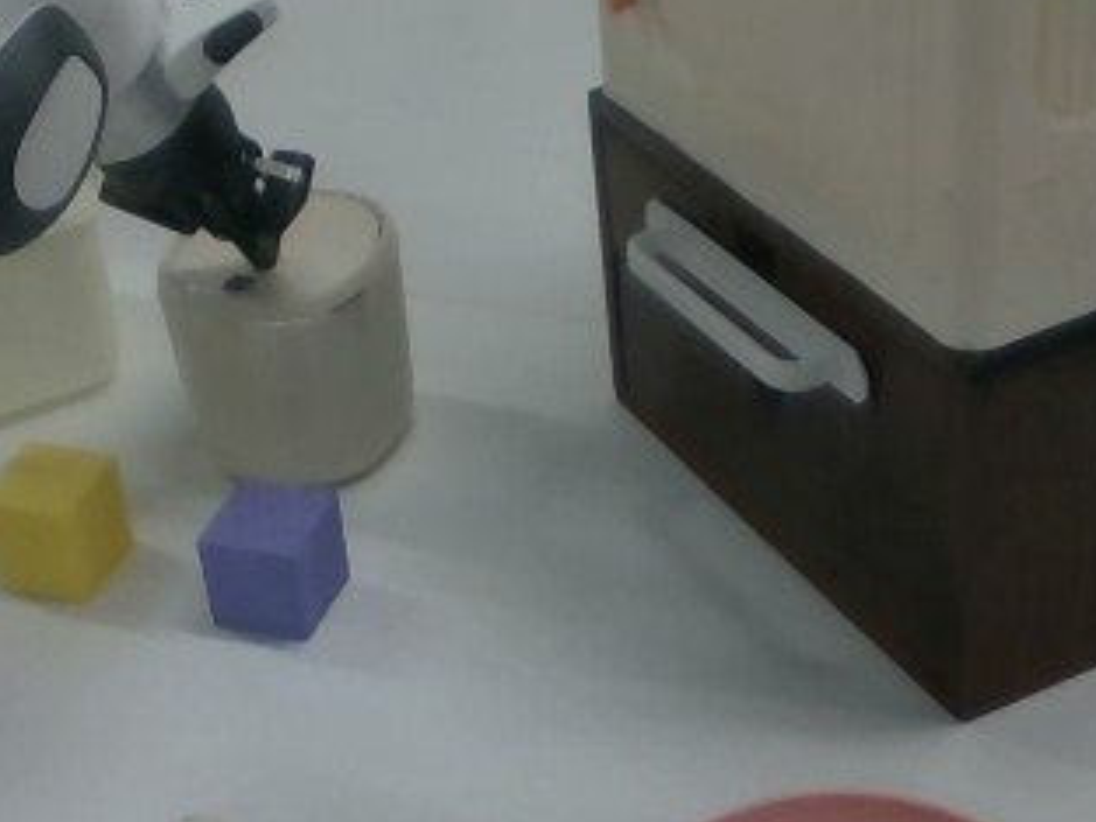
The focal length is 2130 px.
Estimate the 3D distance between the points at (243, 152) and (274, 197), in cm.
3.4
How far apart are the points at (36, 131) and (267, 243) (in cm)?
28.8
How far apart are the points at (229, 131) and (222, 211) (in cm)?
6.2
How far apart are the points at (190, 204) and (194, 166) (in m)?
0.070
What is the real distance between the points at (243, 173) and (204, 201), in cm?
3.1
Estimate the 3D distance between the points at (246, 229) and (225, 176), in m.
0.060
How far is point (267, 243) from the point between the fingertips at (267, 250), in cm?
2.7
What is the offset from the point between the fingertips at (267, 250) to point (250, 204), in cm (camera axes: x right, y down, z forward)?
-0.7, -2.2, -4.6
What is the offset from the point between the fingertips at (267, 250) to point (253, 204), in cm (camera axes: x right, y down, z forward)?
-0.5, -2.2, -4.8
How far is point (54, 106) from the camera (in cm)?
92.6
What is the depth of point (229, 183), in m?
1.119
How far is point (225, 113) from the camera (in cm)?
109.0
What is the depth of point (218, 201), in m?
1.123
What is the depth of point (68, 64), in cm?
93.1
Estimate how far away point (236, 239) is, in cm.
118.7
